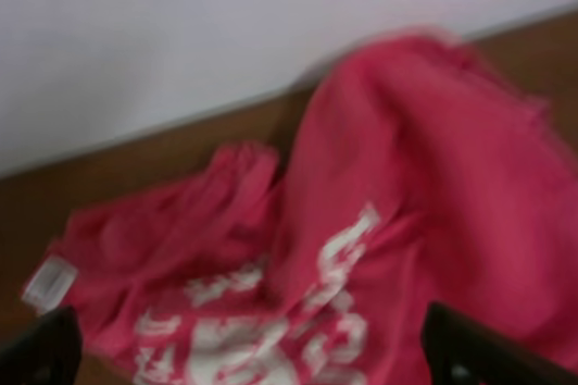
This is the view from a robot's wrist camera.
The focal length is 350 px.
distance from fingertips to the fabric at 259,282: 14 centimeters.
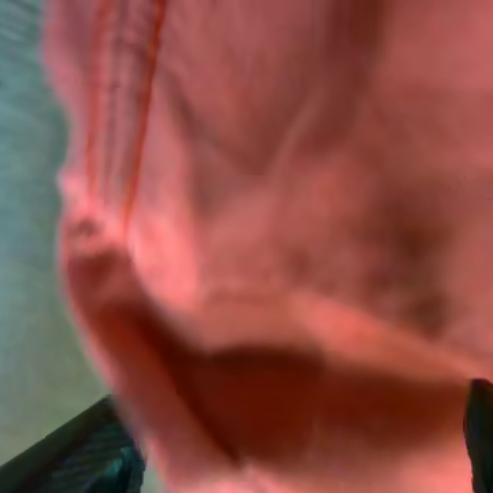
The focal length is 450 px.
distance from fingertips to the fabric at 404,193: 5 centimeters.
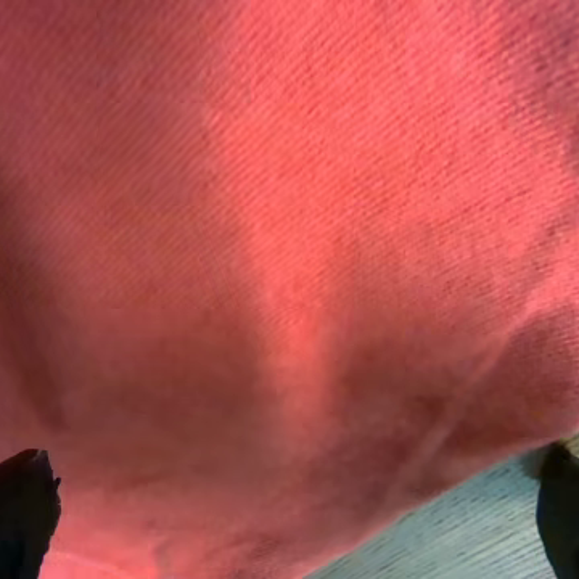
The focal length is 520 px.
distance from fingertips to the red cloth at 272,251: 4 centimeters.
